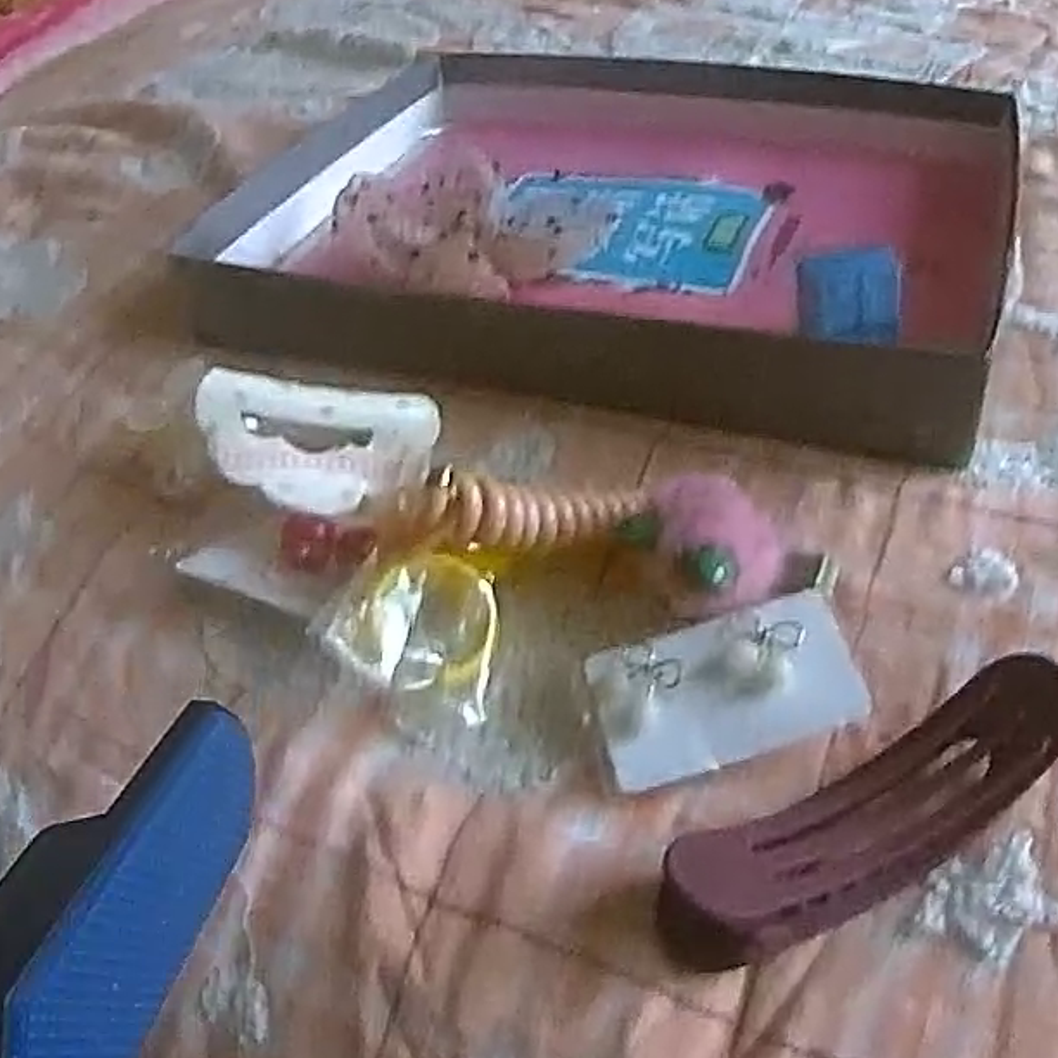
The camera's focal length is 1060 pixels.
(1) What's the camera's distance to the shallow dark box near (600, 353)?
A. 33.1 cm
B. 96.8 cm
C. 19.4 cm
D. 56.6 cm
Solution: A.
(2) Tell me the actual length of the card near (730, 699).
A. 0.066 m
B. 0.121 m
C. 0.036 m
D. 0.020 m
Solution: A.
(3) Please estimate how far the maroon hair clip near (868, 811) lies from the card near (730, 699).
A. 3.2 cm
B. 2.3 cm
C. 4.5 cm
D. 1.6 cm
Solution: C.
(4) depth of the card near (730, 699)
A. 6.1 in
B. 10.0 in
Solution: B.
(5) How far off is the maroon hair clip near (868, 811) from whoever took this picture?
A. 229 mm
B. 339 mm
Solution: A.
